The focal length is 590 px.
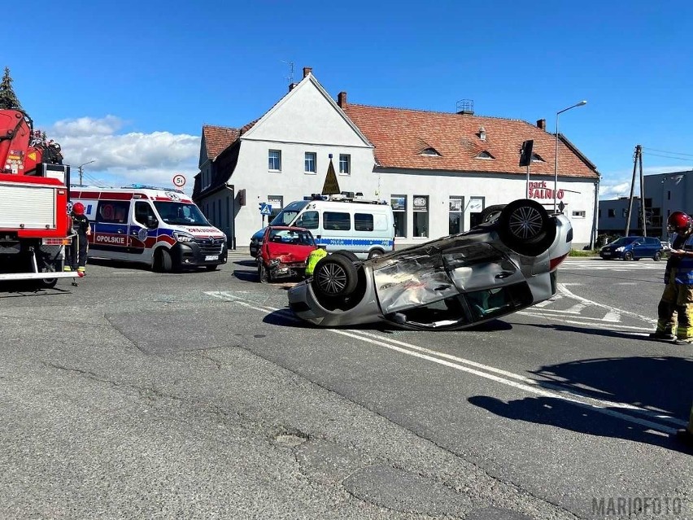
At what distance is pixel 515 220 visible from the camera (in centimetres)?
807

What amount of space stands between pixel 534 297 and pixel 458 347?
4.90 ft

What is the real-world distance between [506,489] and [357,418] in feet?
4.78

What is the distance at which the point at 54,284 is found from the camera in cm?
1258

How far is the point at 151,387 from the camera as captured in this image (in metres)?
5.37

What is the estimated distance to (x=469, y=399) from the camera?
17.1 feet

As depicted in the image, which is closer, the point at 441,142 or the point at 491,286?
the point at 491,286

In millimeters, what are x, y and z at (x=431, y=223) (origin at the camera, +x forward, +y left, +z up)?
(39594, -5715, 2461)

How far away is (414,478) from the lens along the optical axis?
141 inches

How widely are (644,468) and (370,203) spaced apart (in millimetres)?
18668

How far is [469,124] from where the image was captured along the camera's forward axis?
44.9m

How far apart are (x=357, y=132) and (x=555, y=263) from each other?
100 ft

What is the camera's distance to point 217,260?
689 inches

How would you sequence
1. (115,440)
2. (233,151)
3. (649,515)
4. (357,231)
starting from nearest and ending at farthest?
1. (649,515)
2. (115,440)
3. (357,231)
4. (233,151)

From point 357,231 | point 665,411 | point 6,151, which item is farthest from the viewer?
point 357,231

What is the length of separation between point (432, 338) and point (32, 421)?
5018 mm

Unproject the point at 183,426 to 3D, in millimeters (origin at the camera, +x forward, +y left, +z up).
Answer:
(4383, 1214, -1241)

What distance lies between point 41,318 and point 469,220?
3512cm

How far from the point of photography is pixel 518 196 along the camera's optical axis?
141 ft

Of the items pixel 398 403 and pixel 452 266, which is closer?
pixel 398 403

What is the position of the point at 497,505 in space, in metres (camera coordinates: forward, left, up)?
(3.24, -0.83, -1.35)

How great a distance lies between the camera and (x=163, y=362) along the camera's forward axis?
6.31 m
